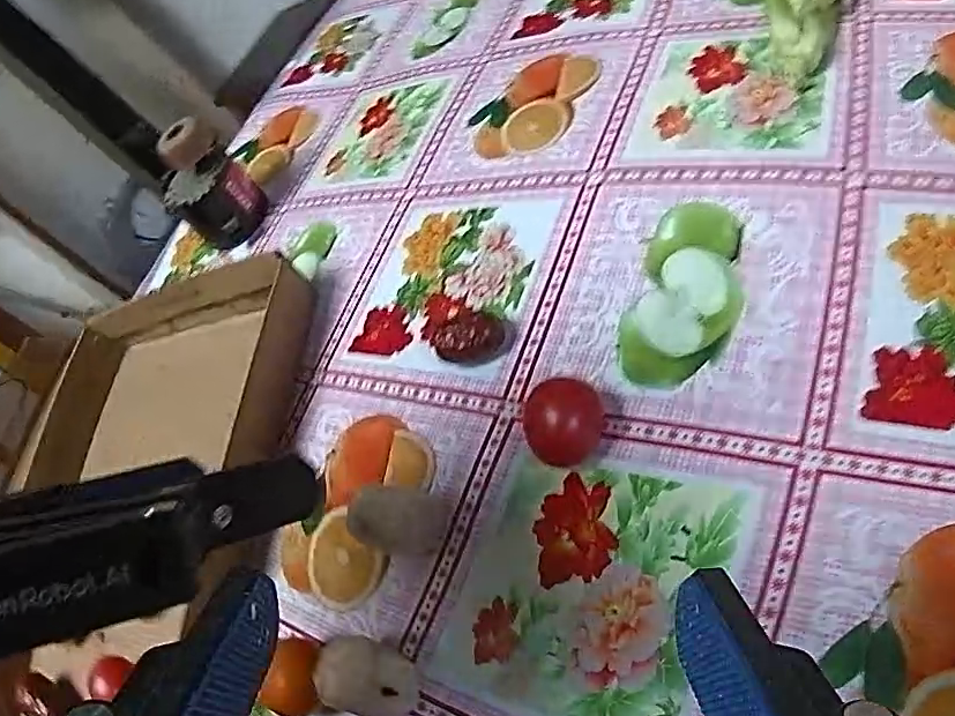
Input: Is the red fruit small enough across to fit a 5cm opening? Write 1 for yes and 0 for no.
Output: 1
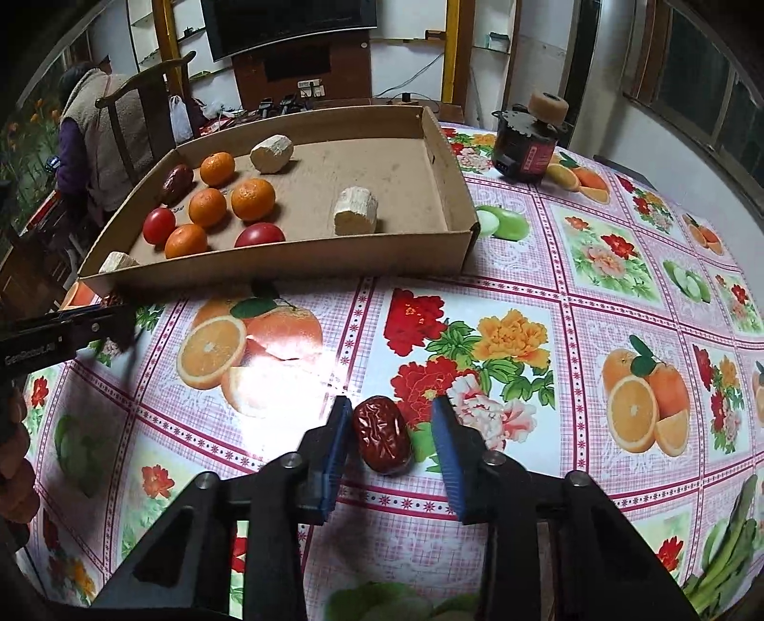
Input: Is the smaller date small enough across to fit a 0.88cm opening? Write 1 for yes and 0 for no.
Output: 0
